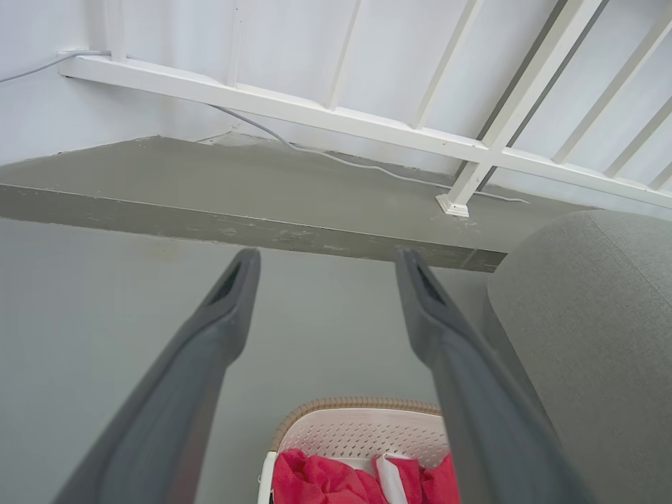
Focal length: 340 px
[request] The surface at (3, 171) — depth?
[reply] 53.1 cm
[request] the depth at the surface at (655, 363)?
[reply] 39.6 cm
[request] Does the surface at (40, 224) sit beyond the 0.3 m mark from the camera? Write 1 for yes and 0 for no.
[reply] 1
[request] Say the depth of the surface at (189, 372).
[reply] 7.2 cm
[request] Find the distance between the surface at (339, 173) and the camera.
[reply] 86.6 cm
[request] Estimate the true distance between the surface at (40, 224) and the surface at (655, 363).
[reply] 93.4 cm
